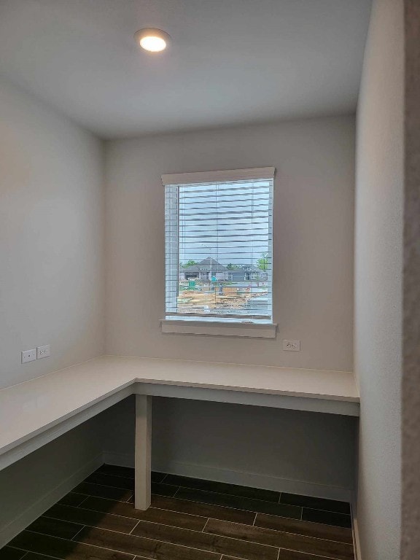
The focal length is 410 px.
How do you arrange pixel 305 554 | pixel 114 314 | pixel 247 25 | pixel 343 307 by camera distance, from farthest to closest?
pixel 114 314, pixel 343 307, pixel 305 554, pixel 247 25

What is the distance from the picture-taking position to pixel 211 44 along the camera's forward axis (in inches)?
78.2

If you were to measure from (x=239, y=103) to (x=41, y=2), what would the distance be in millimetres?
1322

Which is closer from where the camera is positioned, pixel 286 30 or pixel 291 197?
pixel 286 30

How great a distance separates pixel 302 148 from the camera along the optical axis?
294 cm

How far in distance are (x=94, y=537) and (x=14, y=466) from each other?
2.09 ft

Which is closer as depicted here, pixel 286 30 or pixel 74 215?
pixel 286 30

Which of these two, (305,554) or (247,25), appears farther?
(305,554)

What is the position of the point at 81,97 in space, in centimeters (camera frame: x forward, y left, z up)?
(260, 82, 117)

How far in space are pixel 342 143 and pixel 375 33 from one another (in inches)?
54.0

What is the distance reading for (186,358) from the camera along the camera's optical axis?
320 centimetres

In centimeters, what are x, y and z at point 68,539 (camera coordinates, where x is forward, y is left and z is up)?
(240, 83, -153)

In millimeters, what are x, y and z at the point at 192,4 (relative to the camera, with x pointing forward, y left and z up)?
(1683, 74, 1138)

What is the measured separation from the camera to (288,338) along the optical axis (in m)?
2.98

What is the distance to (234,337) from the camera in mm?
3092

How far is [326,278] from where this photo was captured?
290cm

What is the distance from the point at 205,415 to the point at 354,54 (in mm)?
2567

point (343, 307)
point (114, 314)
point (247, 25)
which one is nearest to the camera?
point (247, 25)

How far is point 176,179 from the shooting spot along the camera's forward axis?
321 centimetres

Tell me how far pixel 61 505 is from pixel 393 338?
2.64 meters

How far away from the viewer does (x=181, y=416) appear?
321cm

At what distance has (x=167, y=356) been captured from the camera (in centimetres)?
325

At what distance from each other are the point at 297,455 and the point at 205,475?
0.72 m
